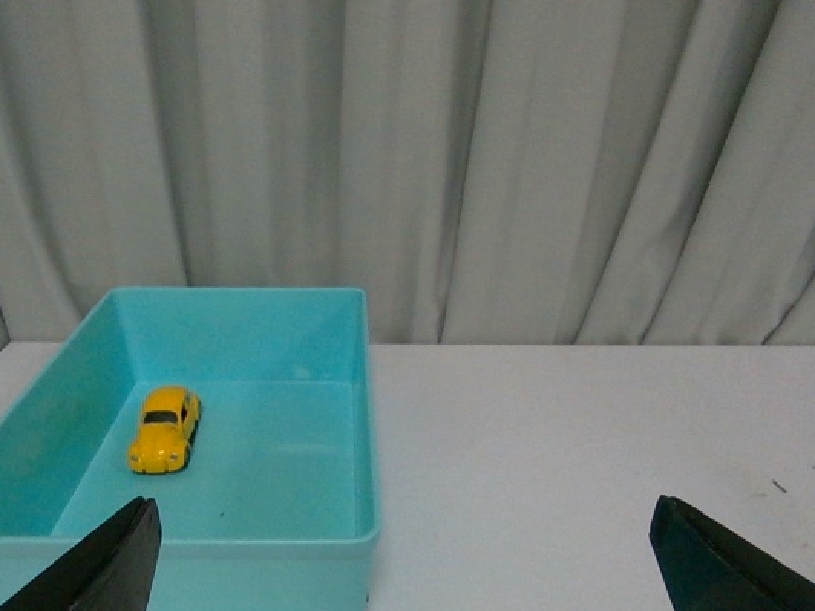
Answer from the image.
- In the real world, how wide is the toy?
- 4 cm.
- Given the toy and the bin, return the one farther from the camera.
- The toy.
